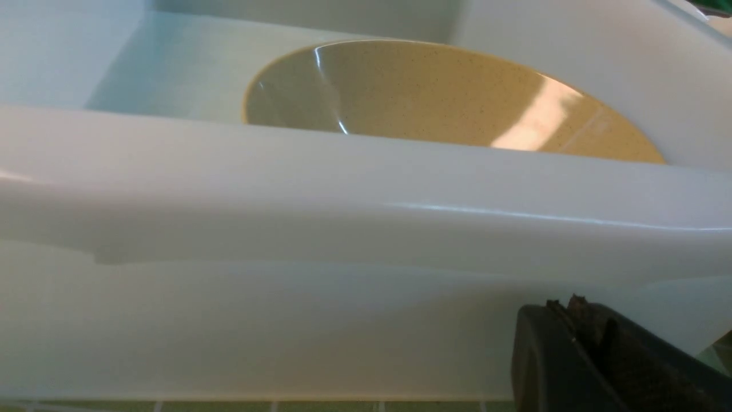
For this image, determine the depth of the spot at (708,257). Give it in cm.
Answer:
I'd say 13.0 cm.
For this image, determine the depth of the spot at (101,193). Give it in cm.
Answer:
I'd say 10.1 cm.
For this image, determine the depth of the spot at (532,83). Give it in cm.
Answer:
I'd say 34.0 cm.
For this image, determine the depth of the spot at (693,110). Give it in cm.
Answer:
I'd say 25.5 cm.
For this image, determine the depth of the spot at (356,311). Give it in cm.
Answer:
I'd say 15.4 cm.
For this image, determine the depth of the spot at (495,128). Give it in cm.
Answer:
I'd say 34.7 cm.
